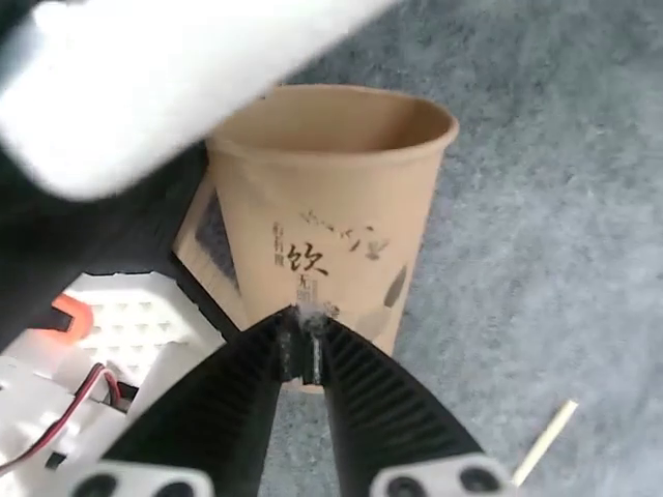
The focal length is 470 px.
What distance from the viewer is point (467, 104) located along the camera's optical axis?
0.178 metres

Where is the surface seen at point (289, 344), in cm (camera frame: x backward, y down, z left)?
(-11.9, 2.5, 1.0)

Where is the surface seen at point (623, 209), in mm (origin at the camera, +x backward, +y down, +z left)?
(-200, -15, -125)

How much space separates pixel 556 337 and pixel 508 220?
2.62 inches

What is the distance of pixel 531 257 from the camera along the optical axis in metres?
0.205

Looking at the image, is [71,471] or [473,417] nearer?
[71,471]

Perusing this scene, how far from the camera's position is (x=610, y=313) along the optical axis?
0.219 m

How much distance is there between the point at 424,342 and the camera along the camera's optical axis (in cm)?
21.7

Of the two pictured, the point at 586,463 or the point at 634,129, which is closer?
the point at 634,129

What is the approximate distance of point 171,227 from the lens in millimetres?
185

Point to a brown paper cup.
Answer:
(332,207)

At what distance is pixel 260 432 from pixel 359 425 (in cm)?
2.2

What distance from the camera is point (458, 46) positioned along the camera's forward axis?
170mm

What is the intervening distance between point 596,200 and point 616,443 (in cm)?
13.9

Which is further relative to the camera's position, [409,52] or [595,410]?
[595,410]

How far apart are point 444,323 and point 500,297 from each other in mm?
27

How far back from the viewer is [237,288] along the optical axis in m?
0.202

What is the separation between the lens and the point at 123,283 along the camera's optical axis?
0.189 metres
